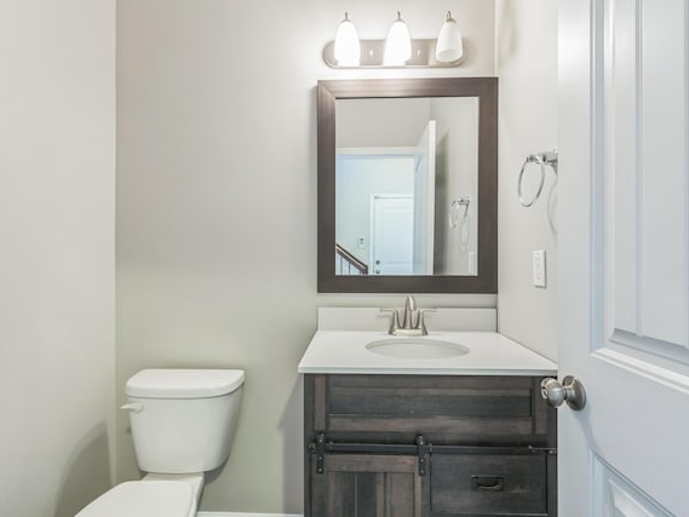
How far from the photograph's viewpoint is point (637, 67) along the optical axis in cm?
58

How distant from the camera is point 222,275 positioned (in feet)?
5.74

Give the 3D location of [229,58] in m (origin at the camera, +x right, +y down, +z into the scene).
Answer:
(-0.50, -0.87, 1.74)

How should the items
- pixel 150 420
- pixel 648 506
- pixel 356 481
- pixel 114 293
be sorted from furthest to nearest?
pixel 114 293, pixel 150 420, pixel 356 481, pixel 648 506

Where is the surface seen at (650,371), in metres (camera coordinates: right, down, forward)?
(0.43, 0.16, 0.56)

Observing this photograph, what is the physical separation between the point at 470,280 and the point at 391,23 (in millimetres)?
1166

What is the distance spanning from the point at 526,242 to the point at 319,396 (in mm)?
899

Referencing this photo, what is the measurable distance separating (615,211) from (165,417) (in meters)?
1.55

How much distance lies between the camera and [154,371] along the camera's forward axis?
168cm

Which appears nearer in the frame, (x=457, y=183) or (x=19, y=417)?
(x=19, y=417)

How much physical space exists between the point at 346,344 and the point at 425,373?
1.25ft

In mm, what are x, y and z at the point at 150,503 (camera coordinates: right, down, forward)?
(-587, 741, 1204)

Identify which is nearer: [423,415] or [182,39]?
[423,415]

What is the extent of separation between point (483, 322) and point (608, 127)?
3.86 ft

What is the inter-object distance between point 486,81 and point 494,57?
119mm

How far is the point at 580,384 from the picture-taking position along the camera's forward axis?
0.72m

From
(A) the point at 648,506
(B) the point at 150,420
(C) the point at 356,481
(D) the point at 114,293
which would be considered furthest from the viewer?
(D) the point at 114,293

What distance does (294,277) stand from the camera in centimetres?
174

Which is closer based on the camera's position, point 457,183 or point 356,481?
point 356,481

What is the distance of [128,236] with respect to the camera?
5.81ft

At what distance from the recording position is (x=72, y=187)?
5.03 ft

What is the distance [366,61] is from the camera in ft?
5.63

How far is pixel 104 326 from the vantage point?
172 centimetres
